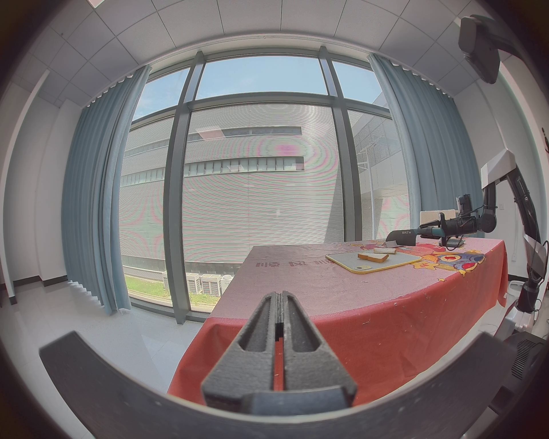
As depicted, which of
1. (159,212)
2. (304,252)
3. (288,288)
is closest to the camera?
(288,288)

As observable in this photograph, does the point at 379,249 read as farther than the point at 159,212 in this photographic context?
No

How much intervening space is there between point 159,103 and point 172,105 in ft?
0.810

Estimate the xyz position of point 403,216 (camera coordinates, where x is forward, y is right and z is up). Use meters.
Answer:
(1.216, 1.291, 0.013)

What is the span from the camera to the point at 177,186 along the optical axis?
1142 millimetres

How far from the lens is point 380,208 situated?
122.7 centimetres

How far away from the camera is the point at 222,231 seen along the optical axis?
4.023ft

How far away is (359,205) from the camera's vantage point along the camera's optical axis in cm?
104.5

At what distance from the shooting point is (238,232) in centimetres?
122.8

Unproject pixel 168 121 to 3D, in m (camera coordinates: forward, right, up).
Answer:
(1.161, -1.101, 0.993)

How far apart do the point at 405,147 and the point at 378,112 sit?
0.546 metres

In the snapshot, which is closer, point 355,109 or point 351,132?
point 351,132

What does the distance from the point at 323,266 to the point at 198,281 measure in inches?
50.91

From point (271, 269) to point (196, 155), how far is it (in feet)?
4.342

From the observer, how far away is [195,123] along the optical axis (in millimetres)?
1224

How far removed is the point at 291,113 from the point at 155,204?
1.551 meters

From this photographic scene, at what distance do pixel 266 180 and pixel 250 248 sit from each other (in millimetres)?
585

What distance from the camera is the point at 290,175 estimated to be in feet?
4.058

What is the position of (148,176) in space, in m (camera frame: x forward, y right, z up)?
(1.169, -1.256, 0.407)

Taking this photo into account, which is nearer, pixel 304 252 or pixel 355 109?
pixel 304 252

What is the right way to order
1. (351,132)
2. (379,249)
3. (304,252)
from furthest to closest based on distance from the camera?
(351,132)
(304,252)
(379,249)

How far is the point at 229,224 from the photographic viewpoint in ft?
4.025

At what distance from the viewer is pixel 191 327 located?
102.8 cm
